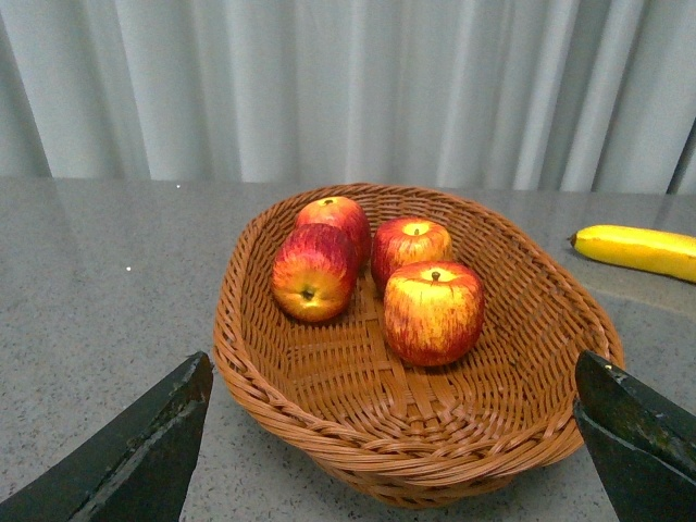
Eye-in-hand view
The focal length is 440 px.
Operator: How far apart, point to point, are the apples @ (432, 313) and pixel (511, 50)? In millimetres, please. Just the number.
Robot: 496
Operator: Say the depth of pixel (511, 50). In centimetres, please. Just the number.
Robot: 59.1
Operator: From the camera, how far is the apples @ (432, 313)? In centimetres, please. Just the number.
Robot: 26.1
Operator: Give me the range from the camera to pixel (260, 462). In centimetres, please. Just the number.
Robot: 24.2
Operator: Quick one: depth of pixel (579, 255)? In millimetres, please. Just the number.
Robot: 477
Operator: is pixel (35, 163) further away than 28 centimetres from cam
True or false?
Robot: True
